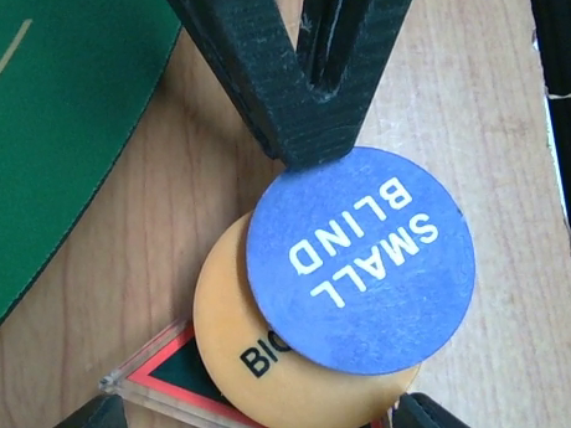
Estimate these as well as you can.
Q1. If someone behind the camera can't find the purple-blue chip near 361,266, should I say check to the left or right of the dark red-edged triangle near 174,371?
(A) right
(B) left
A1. A

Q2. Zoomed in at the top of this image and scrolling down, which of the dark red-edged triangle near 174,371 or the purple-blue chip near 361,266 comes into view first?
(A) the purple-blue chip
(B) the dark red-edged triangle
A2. A

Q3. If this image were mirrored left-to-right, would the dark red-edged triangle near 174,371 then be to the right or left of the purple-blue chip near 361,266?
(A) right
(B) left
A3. A

